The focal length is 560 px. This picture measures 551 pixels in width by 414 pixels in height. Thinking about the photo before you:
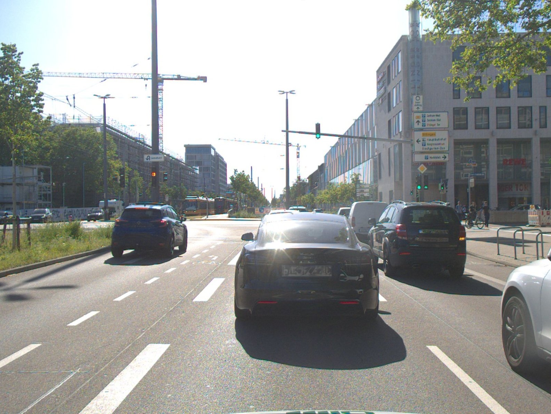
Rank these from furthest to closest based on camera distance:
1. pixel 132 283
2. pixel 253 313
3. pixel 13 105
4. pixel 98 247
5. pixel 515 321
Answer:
pixel 98 247 → pixel 13 105 → pixel 132 283 → pixel 253 313 → pixel 515 321

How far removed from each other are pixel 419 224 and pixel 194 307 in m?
5.66

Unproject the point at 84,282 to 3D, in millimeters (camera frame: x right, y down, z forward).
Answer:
(-3911, 1475, 11586)

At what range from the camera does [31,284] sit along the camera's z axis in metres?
11.3

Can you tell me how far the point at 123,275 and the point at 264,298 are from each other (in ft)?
22.4

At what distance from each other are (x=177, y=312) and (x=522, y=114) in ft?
217

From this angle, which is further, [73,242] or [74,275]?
[73,242]

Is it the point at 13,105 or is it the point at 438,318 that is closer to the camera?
the point at 438,318

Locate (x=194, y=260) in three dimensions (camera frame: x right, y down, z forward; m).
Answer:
(-2.37, 1.48, 16.39)

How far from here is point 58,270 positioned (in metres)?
13.5

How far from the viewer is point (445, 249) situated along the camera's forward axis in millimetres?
11977

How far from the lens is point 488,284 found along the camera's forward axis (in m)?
11.6

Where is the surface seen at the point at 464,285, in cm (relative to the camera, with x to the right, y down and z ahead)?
(399, 158, 1159)

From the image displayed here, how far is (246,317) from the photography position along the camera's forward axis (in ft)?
24.7

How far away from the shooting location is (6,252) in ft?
52.6

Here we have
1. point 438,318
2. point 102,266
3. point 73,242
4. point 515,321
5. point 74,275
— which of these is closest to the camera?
point 515,321

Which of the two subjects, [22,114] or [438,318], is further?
[22,114]

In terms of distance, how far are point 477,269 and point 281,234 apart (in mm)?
9225

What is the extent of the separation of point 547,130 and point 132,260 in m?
61.7

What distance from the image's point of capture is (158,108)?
106 ft

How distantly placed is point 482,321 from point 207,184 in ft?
203

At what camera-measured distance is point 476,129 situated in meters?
65.6

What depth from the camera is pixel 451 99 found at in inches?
2593
